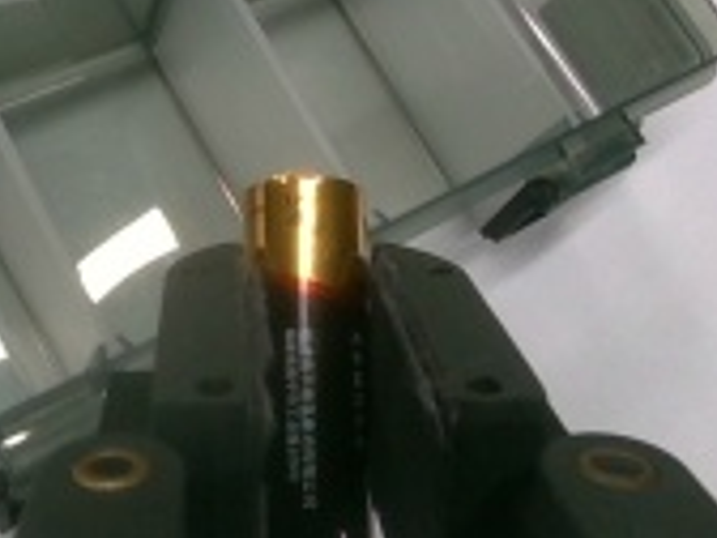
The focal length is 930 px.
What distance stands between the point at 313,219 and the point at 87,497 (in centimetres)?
3.6

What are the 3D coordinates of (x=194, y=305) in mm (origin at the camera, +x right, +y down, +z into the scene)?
(-16, 3, 87)

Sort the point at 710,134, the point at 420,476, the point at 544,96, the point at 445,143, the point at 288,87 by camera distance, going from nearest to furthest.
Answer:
the point at 420,476
the point at 288,87
the point at 544,96
the point at 445,143
the point at 710,134

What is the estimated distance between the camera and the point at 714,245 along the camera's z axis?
0.243 metres

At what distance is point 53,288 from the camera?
145 millimetres

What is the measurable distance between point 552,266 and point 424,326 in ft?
0.467

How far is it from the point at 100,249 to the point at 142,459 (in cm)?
11.5

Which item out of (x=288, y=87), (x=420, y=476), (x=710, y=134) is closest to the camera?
(x=420, y=476)

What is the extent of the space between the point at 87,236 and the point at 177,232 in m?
0.018

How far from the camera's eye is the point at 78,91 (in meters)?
0.184

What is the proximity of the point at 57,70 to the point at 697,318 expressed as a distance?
0.158 metres

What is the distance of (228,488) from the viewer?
7.1cm

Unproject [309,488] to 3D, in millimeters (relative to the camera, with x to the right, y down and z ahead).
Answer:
(-5, 21, 88)

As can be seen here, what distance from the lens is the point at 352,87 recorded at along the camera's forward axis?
0.695ft

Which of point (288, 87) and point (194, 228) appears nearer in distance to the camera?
point (288, 87)

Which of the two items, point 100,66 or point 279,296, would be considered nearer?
point 279,296

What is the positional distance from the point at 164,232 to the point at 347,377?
10.0 centimetres

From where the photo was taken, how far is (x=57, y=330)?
0.157 metres

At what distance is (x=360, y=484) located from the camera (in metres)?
0.090

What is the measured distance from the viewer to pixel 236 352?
0.078m

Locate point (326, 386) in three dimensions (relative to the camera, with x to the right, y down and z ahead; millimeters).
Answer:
(-4, 12, 92)

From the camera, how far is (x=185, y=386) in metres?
0.073
